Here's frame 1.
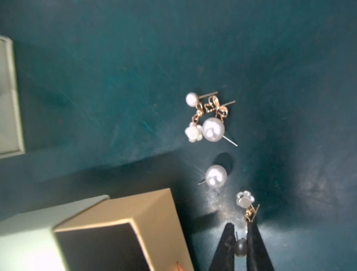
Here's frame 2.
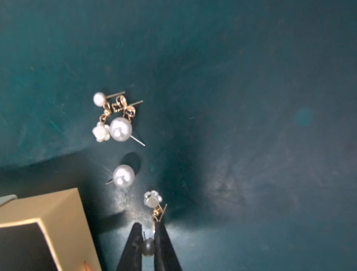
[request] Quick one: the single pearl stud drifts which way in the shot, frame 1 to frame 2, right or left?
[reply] left
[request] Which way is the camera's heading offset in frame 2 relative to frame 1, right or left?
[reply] right
